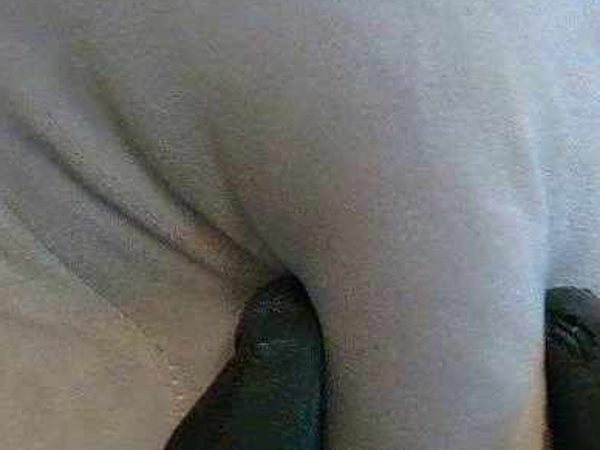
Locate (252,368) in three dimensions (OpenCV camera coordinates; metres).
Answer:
(-0.005, 0.016, 0.070)

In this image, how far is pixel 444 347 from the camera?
71mm

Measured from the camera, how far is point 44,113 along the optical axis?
0.374 feet

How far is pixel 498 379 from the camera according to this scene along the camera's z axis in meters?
0.07

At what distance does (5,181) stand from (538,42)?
0.10 meters

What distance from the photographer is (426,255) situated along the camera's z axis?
0.244 feet

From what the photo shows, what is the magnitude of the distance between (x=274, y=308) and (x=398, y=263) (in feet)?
0.06

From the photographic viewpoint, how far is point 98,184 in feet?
0.36

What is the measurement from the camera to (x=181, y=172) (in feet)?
0.32

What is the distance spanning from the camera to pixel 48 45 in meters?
0.11

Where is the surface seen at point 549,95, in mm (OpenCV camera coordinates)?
(37, -19, 91)

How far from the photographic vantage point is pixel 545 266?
3.21 inches

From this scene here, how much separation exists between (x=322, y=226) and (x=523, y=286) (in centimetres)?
2.6

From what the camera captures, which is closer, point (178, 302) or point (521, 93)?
point (521, 93)

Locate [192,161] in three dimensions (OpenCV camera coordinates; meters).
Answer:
(-0.016, -0.009, 0.096)

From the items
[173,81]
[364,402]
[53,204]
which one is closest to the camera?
[364,402]

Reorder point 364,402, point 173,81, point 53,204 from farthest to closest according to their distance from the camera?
point 53,204, point 173,81, point 364,402

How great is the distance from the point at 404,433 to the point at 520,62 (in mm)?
54

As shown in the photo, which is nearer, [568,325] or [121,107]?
[568,325]

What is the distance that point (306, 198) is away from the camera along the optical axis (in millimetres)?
83

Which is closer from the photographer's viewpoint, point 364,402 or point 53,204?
point 364,402

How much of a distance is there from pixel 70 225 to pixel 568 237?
0.09m

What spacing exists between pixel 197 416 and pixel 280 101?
4.1cm
